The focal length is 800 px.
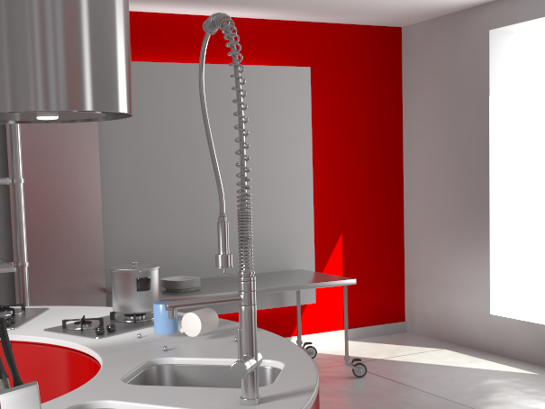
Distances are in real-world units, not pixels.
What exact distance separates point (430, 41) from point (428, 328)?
2.34 m

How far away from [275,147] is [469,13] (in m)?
1.78

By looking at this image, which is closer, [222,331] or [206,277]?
[222,331]

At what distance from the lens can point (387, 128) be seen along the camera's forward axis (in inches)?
270

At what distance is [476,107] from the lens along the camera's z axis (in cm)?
617

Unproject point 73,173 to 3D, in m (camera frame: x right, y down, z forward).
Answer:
(-1.30, -0.20, 5.17)

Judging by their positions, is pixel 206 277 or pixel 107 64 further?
pixel 206 277

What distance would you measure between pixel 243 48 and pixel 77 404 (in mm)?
4631

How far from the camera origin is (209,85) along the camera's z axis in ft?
18.7

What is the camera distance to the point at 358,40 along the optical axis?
6.70 metres

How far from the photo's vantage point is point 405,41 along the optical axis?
6866 mm

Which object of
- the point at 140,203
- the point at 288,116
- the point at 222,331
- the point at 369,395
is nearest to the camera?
the point at 222,331

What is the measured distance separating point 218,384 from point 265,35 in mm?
4354

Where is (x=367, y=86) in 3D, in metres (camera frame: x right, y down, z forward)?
(0.78, -0.97, 6.75)

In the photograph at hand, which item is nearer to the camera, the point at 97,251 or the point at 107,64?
the point at 107,64

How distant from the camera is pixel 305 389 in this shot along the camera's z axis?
197cm

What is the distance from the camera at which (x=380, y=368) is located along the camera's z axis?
18.7ft

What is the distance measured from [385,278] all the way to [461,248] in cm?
79

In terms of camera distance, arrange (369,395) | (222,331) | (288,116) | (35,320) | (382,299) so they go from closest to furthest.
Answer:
(222,331)
(35,320)
(369,395)
(288,116)
(382,299)

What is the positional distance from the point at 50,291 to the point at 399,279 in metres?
3.14

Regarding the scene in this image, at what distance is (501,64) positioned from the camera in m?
6.11

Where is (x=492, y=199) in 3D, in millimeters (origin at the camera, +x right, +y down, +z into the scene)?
(1634, -32, 6105)

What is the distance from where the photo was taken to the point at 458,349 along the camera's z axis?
20.5ft
